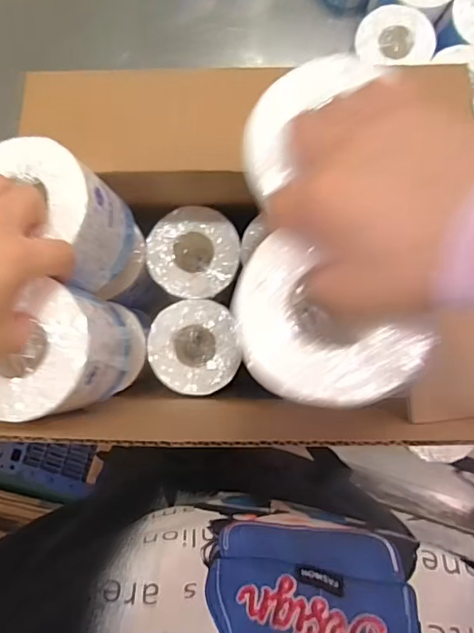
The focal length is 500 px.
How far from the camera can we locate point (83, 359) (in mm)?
317

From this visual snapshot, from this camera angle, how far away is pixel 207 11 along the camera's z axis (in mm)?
855

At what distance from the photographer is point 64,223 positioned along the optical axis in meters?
0.329

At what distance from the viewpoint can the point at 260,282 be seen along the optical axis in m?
0.267

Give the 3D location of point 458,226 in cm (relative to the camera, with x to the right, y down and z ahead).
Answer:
(8.4, -3.5, 19.7)

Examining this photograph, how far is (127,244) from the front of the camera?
1.379 ft

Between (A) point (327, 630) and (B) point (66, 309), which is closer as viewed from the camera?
(A) point (327, 630)

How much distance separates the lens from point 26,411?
0.318 meters

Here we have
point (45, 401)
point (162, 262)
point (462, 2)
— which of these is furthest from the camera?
point (462, 2)

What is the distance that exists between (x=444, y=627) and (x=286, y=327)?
147 mm

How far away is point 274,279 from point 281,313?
0.060 feet

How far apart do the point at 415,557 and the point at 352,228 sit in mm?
157

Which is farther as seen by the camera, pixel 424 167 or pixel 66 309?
pixel 66 309

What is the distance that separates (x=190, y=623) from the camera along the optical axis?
0.196 metres

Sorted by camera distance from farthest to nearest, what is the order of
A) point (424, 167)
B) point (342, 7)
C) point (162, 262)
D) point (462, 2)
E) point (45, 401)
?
1. point (342, 7)
2. point (462, 2)
3. point (162, 262)
4. point (45, 401)
5. point (424, 167)

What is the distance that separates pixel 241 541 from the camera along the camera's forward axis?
23.9cm

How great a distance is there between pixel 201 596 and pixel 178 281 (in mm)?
342

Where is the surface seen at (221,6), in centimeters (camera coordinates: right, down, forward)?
(-2.8, -54.4, 84.9)

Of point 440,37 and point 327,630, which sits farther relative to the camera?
point 440,37

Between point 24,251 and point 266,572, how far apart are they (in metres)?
0.210

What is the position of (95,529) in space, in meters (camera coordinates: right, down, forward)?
(-0.090, 0.134, 0.314)

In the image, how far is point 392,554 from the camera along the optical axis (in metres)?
0.245

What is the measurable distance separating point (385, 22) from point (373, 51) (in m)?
0.034
